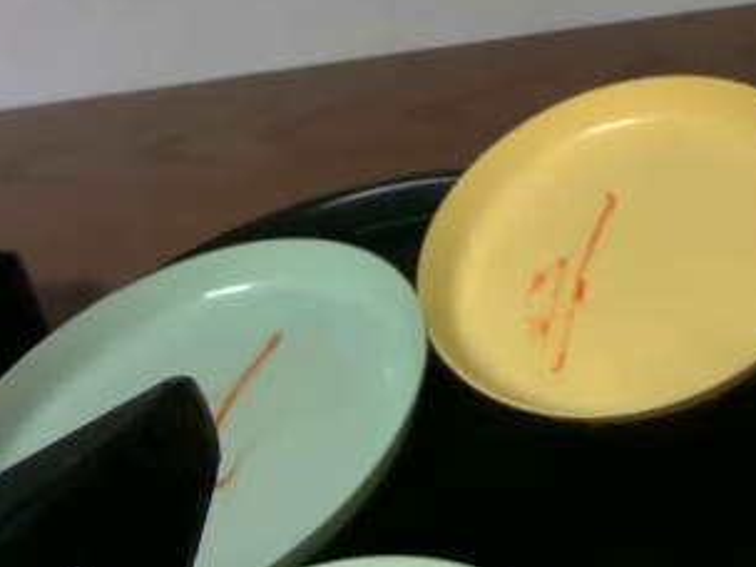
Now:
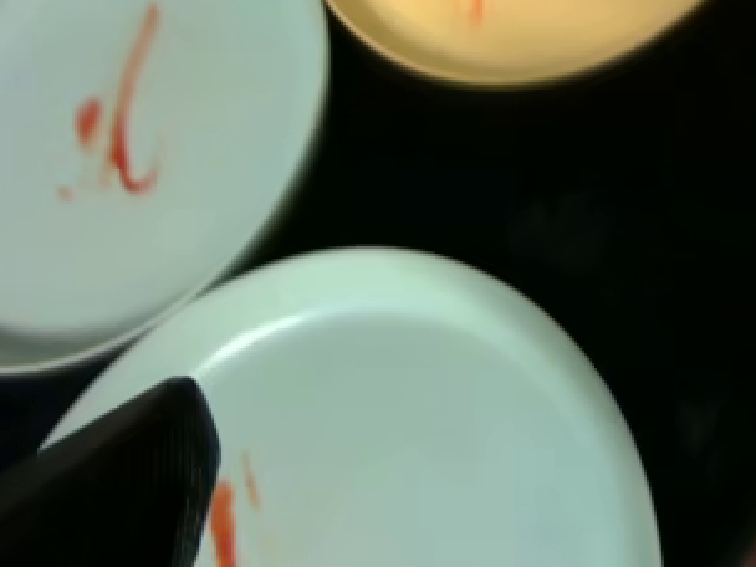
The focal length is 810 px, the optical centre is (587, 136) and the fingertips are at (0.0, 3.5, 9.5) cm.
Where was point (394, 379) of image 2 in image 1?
out of view
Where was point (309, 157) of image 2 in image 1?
[383, 468]
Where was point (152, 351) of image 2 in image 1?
out of view
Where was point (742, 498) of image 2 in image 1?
out of view
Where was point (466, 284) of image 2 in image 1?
out of view
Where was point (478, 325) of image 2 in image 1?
out of view
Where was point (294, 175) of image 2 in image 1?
[365, 483]
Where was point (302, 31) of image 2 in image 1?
[401, 363]
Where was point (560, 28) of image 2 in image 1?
[630, 377]
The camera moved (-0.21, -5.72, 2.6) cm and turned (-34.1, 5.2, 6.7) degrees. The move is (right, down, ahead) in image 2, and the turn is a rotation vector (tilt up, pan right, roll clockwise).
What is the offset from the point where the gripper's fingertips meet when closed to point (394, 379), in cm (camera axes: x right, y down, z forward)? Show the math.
Same point in image 1: out of view, so can't triangulate
Estimated depth ≈ 23.8 cm
Right of the camera = (x - centre x) * depth / focal length = (394 - 587) * 23.8 / 810 = -5.7 cm
Down from the camera = (y - centre y) * depth / focal length = (379 - 136) * 23.8 / 810 = 7.1 cm
From the fingertips = (right, down, depth) - fingertips = (-5.7, 7.1, 23.8) - (0.0, 3.5, 9.5) = (-5.7, 3.6, 14.3) cm
Between the fingers? no
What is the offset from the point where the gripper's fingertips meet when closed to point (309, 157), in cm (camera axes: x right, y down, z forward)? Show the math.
Same point in image 1: (383, 468)
Lens distortion: small
With the camera's turn undone = (383, 468) rotated by (34.1, -5.2, -6.7) degrees = (328, -6)
Shift in y = -6 - 157 = -163 px
Pixels from centre = -6 - 136 = -142 px
Depth = (focal length * move down - pixels from centre * move ahead) / shift = (810 * (-5.72) - (-142) * 2.6) / (-163) = (-4633.2 - (-369.2)) / (-163) = -4264 / (-163) = 26.2 cm
Right of the camera = (x - centre x) * depth / focal length = (309 - 587) * 26.2 / 810 = -9.0 cm
Down from the camera = (y - centre y) * depth / focal length = (157 - 136) * 26.2 / 810 = 0.7 cm
From the fingertips = (right, down, depth) - fingertips = (-9.0, 0.7, 26.2) - (0.0, 3.5, 9.5) = (-9.0, -2.8, 16.7) cm
Between the fingers? no
